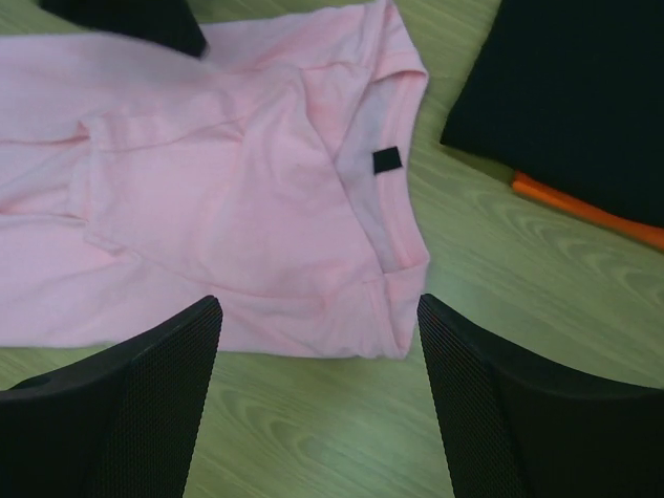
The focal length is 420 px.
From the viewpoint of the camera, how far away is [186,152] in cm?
30.7

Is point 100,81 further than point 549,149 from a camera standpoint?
Yes

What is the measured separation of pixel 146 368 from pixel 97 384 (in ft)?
0.06

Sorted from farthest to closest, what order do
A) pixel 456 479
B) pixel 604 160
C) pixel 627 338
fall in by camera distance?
1. pixel 627 338
2. pixel 604 160
3. pixel 456 479

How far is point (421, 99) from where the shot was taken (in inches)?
12.17

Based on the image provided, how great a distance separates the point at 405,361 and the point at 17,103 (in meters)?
0.35

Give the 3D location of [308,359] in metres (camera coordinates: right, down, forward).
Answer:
(-0.016, 0.077, 0.291)

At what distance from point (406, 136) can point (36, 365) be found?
0.32 m

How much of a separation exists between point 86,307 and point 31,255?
0.06 meters

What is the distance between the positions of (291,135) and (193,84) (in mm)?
85

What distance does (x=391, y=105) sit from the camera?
0.31 m

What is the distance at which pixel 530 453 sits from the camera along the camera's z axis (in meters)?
0.07

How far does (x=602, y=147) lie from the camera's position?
0.27 metres

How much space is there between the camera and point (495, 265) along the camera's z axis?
0.30 meters

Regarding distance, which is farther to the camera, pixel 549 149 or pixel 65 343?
pixel 65 343

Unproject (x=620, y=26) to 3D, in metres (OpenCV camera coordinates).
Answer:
(0.194, -0.150, 0.277)

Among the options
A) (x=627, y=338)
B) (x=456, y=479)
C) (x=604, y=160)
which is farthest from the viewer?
(x=627, y=338)

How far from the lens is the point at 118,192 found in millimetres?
305

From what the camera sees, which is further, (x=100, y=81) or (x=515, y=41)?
(x=100, y=81)

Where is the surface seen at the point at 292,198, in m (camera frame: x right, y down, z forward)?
(-0.029, -0.037, 0.302)

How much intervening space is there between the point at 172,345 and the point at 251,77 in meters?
0.26

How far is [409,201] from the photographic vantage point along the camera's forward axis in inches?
11.83

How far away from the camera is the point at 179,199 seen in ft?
1.00
